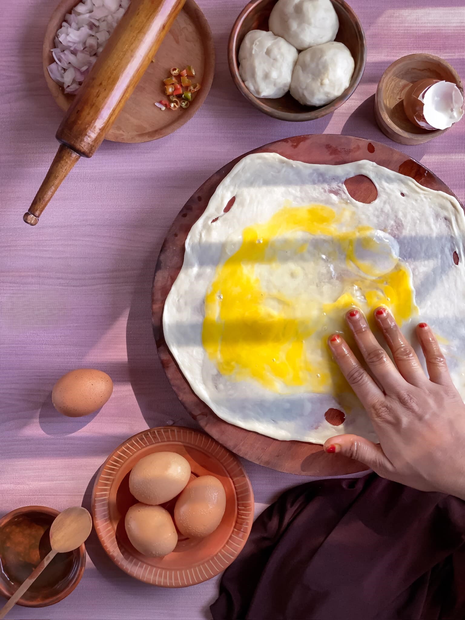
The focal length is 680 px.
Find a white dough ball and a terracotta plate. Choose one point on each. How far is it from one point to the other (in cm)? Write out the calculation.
White dough ball: pixel (266, 64), depth ≈ 60.8 cm
Terracotta plate: pixel (187, 549), depth ≈ 64.1 cm
Gap in the image plane ≈ 45.2 cm
Depth gap = 64.1 - 60.8 = 3.3 cm
Distance = sqrt(gap in the image plane^2 + depth gap^2) = sqrt(45.2^2 + 3.3^2) = 45.3 cm
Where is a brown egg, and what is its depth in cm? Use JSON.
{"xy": [200, 507], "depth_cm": 60.6}
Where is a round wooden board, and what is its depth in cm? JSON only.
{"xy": [174, 263], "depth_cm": 63.7}
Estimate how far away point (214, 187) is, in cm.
63.9
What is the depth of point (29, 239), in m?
0.670
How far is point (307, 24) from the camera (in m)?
0.604
